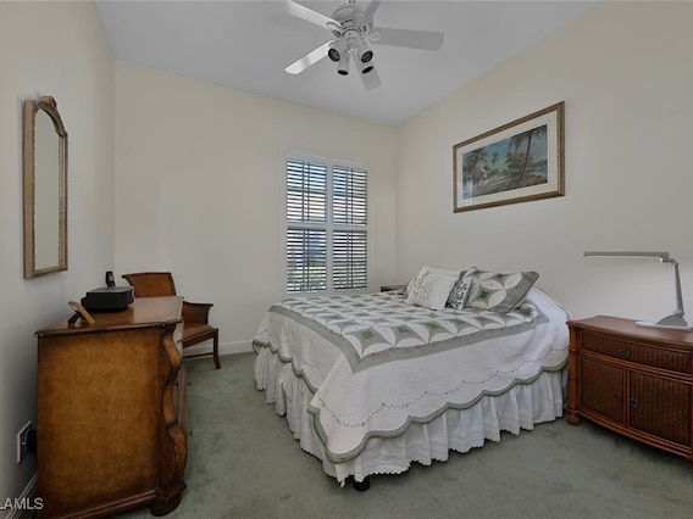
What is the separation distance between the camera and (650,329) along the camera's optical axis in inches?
78.3

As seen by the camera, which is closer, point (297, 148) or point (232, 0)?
point (232, 0)

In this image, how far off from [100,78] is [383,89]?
8.64 ft

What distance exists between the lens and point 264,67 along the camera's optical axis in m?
3.33

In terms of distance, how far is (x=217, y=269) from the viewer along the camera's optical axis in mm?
3747

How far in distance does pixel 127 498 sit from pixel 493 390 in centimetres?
191

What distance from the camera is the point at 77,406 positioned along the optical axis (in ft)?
4.47

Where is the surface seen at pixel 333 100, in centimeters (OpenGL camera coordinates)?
(-15, 189, -403)

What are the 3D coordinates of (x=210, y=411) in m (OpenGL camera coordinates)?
(-0.97, -1.08, -2.42)

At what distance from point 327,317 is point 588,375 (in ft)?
5.60

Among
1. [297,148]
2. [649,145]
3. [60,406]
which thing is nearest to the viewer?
[60,406]

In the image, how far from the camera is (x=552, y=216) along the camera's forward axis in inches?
111

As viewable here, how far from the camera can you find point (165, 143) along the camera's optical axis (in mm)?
3508

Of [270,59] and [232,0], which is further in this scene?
[270,59]

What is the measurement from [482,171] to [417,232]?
1208 mm

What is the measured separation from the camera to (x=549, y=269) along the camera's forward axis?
2851mm

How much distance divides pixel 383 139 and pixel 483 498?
14.1 feet

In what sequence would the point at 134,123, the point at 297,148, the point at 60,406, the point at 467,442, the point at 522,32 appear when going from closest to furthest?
the point at 60,406 → the point at 467,442 → the point at 522,32 → the point at 134,123 → the point at 297,148

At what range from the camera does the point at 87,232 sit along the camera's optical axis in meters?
2.40

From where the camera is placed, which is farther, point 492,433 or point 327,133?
point 327,133

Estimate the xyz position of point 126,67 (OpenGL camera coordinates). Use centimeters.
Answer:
(-214, 187, -333)

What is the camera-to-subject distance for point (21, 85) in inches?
56.6

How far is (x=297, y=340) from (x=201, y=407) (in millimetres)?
915
